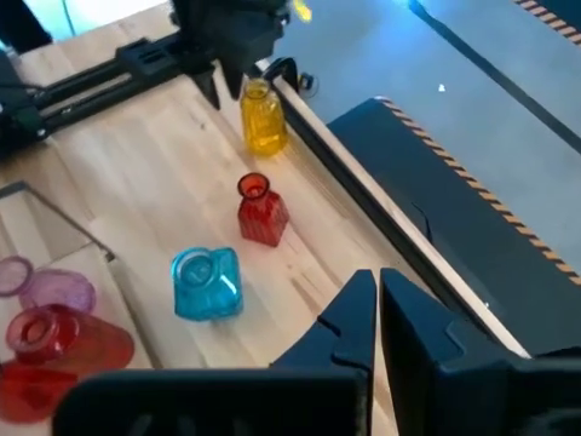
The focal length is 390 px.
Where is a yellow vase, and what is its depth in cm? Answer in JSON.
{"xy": [265, 133], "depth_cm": 56.1}
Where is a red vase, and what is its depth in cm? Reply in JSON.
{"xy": [263, 213], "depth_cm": 47.2}
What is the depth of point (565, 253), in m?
1.487
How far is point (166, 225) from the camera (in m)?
0.535
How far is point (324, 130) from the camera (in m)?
0.619
